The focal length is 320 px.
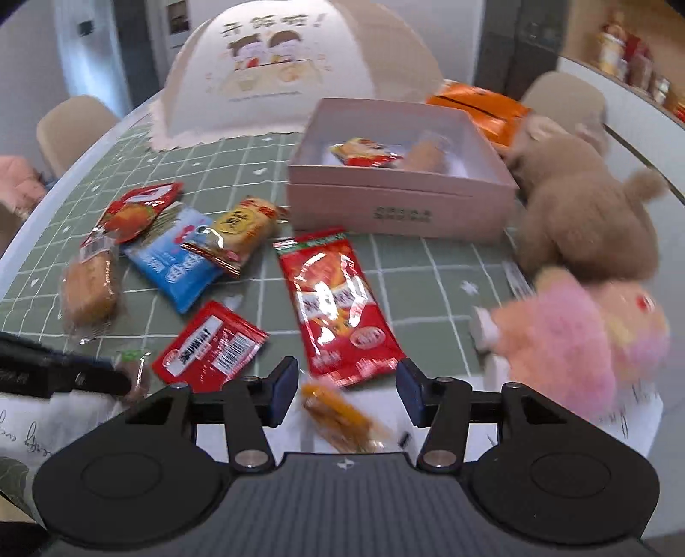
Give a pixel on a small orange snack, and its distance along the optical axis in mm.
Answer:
[338,418], 171 mm

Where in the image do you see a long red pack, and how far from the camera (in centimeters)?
(336, 300), 22.9 centimeters

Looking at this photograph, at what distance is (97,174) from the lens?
0.41m

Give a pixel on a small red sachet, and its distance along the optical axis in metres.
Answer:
[210,347], 0.206 metres

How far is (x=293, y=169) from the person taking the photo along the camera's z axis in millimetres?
244

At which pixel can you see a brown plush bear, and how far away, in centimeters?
(587, 205), 17.6 centimeters

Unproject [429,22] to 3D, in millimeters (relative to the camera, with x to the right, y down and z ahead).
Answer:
(518, -1650, 1410)

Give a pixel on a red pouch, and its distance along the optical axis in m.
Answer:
(137, 211), 0.279 m

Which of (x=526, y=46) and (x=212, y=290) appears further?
(x=526, y=46)

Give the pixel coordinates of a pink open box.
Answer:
[397,205]

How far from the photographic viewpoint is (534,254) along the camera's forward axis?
0.24 metres

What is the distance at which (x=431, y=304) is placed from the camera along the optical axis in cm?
23.8

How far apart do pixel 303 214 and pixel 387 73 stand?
48.3 cm

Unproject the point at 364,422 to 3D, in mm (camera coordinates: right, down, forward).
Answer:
(11, 76, 170)

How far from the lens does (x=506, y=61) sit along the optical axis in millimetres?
1262

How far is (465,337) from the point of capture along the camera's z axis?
0.22 meters

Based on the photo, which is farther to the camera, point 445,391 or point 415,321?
point 415,321

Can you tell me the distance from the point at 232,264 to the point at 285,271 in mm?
43

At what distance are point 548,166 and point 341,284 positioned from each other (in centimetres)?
24.3

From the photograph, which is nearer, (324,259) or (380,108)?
(324,259)

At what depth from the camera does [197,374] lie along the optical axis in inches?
7.60

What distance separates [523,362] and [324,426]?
130mm

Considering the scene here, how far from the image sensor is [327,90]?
1.404 ft
